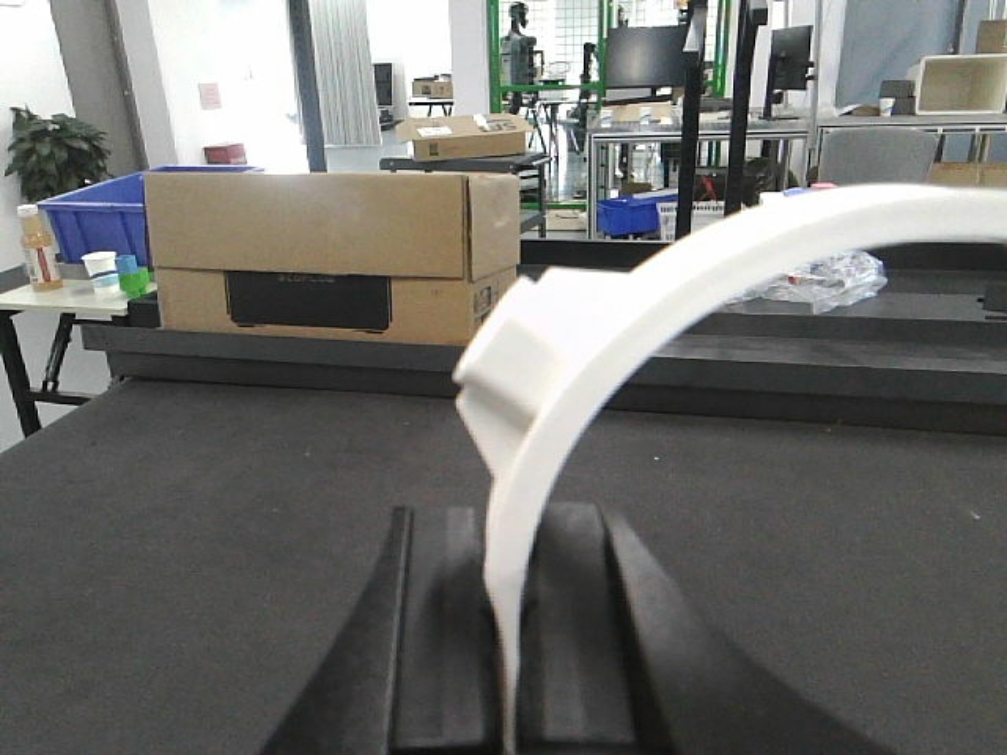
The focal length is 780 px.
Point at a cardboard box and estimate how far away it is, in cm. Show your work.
Pixel: (403, 258)
Edge pixels: (154, 258), (518, 258)
Span in pixels = 518 - 154 = 364 px
True span ~ 49.4 cm
Distance from the camera = focal length * true span / span in pixels = 780 * 49.4 / 364 = 105.9 cm
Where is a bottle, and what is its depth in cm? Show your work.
Pixel: (40, 252)
Edge pixels: (28, 205), (47, 290)
Span in pixels = sqrt((47 - 28)**2 + (290 - 205)**2) = 87 px
True span ~ 18.3 cm
Distance from the camera = focal length * true span / span in pixels = 780 * 18.3 / 87 = 164.1 cm
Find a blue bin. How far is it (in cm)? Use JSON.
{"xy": [92, 219], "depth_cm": 167.6}
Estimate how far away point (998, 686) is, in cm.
54.4
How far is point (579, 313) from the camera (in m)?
0.092
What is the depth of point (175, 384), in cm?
110.6
